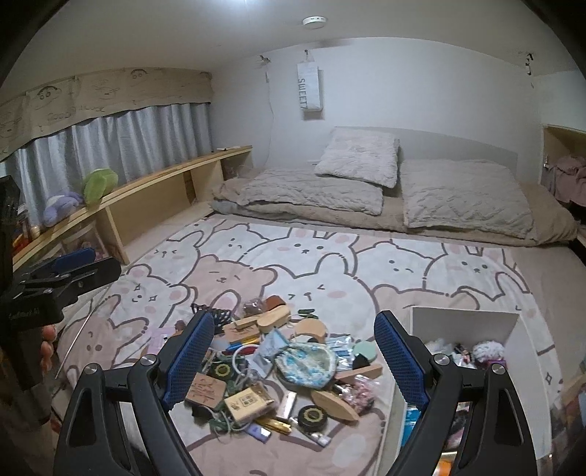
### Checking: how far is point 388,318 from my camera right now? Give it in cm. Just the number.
10.4

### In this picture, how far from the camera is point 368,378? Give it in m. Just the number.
0.323

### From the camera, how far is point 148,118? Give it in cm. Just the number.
89.1

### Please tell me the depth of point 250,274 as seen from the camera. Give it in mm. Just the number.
707

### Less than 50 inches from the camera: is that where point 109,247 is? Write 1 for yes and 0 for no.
1

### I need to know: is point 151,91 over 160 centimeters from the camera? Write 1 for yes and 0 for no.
0

